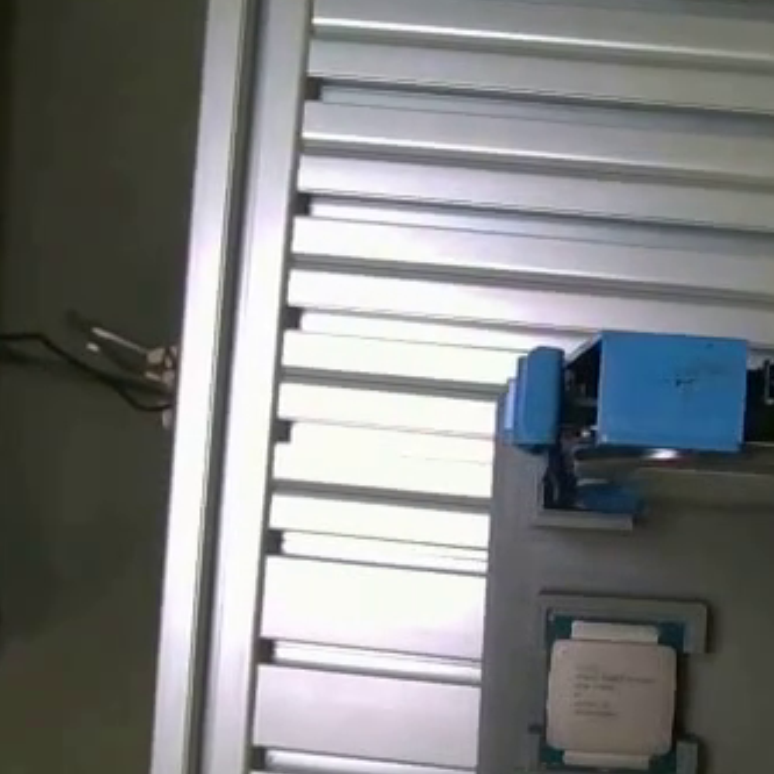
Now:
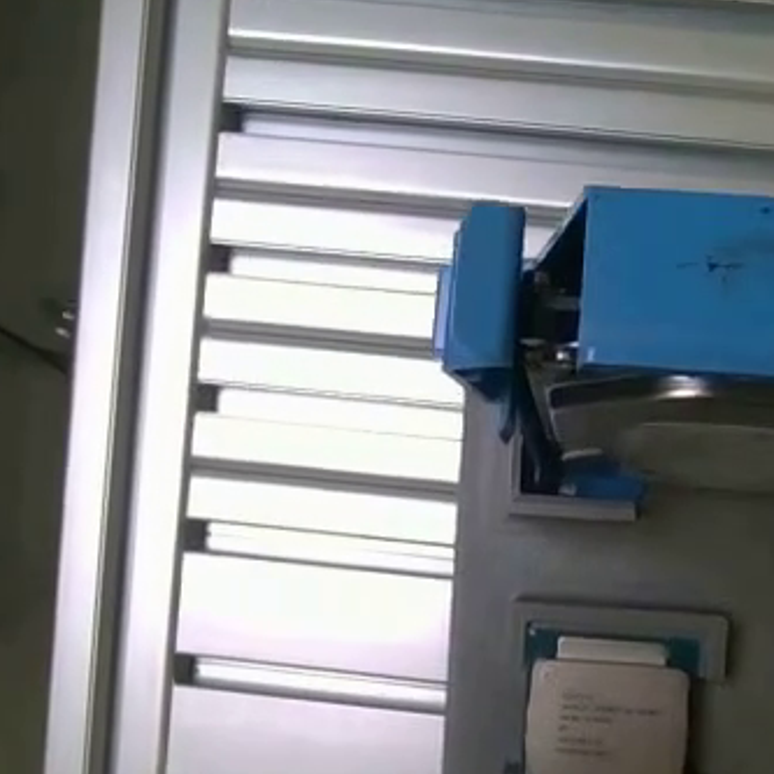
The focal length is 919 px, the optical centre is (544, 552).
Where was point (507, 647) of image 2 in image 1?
[531, 630]
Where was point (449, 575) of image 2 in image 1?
[483, 573]
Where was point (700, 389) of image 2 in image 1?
[672, 454]
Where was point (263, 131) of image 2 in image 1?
[330, 214]
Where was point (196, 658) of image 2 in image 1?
[275, 642]
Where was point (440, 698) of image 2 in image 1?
[476, 673]
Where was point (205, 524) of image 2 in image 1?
[282, 532]
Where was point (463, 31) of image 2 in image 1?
[491, 133]
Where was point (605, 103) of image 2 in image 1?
[606, 191]
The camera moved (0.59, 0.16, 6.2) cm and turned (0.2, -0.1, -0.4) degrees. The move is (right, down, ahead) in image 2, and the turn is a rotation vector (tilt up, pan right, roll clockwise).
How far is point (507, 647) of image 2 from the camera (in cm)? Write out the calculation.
Match in image 1: (531, 630)
Lens distortion: small
Corrected for the turn = (531, 630) rotated by (-0.2, 0.1, 0.4) degrees = (532, 633)
Shift in x = 532 - 507 = 25 px
Pixels from centre = 532 - 544 = -12 px
Depth = (focal length · move right - pixels from centre · move ahead) / shift = (919 · 0.59 - (-12) · 6.2) / 25 = (542.21 - (-74.4)) / 25 = 616.61 / 25 = 24.7 cm
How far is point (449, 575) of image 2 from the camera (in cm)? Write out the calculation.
Match in image 1: (483, 573)
Lens distortion: small
Corrected for the turn = (483, 573) rotated by (-0.2, 0.1, 0.4) degrees = (484, 576)
Shift in x = 484 - 449 = 35 px
Pixels from centre = 484 - 544 = -60 px
Depth = (focal length · move right - pixels from centre · move ahead) / shift = (919 · 0.59 - (-60) · 6.2) / 35 = (542.21 - (-372)) / 35 = 914.21 / 35 = 26.1 cm
